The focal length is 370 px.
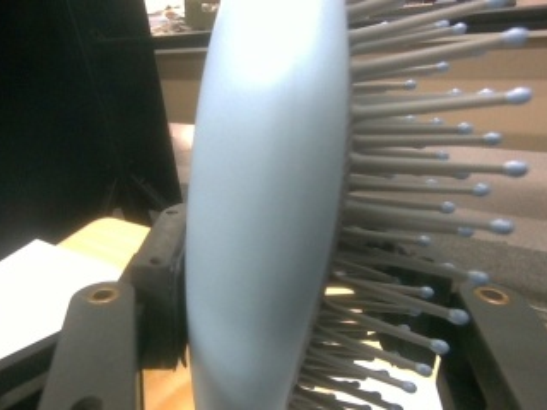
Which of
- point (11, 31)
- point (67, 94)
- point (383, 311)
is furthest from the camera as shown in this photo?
point (67, 94)

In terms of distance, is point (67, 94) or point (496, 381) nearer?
point (496, 381)

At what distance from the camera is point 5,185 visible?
111.9cm

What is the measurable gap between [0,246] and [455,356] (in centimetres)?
141.5

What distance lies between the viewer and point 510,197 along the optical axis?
1.620m

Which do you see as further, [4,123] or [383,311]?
[4,123]

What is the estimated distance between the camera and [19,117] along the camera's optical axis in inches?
44.05

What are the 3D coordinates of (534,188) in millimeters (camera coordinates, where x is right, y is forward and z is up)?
(1098, 1668, 69)

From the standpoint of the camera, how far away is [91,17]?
3.724 ft

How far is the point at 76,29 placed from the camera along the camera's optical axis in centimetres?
113.1

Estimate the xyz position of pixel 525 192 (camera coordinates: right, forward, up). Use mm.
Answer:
(1050, 1646, 53)

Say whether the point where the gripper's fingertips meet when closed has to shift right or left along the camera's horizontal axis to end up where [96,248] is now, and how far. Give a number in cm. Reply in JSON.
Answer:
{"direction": "left", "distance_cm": 22.2}

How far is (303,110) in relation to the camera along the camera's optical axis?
2.08 inches

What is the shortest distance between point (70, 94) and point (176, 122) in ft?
2.339

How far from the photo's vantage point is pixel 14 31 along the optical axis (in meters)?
1.056

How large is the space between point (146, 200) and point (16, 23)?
0.736m

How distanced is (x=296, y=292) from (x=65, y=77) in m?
1.430

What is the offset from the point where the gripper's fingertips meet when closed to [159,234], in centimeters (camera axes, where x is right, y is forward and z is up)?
(-2.6, -2.6, -0.1)

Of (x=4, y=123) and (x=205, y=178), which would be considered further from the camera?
(x=4, y=123)

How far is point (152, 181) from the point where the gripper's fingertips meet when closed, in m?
1.437

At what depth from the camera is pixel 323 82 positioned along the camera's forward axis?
0.053m

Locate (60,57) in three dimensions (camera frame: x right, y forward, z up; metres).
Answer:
(-0.722, 1.195, 0.503)

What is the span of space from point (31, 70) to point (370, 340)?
1.388 meters

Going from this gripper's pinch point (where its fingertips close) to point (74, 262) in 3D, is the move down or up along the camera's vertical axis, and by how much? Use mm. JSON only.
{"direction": "down", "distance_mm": 59}

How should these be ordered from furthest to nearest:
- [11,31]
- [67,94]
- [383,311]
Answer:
[67,94] → [11,31] → [383,311]

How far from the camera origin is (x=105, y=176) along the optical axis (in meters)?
1.412

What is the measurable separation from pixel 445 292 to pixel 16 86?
137.4 cm
